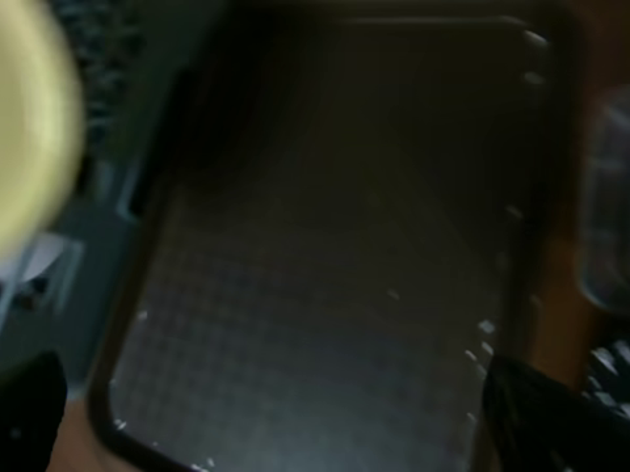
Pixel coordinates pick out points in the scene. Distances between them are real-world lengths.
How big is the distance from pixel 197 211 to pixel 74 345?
0.149m

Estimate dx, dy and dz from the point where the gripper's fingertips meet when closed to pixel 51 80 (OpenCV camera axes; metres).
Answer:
(-0.110, -0.106, 0.087)

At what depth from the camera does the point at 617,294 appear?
0.860ft

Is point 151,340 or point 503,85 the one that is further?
point 151,340

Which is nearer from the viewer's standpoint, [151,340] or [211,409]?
[211,409]

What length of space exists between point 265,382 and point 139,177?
0.660 feet

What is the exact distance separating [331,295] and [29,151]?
20.7 centimetres

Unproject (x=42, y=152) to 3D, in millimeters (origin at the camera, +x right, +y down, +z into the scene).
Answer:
(-127, -39, 186)

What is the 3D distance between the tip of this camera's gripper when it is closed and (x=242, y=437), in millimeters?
239

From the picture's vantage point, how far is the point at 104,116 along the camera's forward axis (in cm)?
31.7

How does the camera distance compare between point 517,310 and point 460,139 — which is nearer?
point 517,310

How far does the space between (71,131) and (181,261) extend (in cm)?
17.9

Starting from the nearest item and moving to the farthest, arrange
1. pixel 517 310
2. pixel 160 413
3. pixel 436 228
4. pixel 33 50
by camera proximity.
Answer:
pixel 33 50 < pixel 517 310 < pixel 436 228 < pixel 160 413

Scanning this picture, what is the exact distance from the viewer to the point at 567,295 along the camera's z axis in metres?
0.270

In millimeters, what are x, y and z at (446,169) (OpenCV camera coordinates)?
(91, -46, 308)

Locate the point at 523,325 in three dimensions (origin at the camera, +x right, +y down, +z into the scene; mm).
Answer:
(125, 54, 272)

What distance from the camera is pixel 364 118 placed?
0.335 m

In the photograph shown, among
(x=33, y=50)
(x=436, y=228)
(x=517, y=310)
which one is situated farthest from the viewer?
(x=436, y=228)

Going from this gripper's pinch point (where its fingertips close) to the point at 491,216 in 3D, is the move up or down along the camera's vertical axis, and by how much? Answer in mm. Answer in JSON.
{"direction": "up", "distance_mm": 47}

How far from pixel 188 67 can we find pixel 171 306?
8.57 inches

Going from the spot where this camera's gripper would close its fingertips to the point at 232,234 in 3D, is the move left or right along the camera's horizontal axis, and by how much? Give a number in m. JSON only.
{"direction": "left", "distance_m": 0.057}

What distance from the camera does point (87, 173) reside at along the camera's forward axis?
0.313m

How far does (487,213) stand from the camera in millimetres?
293

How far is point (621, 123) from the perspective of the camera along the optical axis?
0.920 feet

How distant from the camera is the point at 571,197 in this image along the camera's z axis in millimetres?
281

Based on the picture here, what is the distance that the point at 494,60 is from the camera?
31.7 cm

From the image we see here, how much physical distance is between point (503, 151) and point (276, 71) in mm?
195
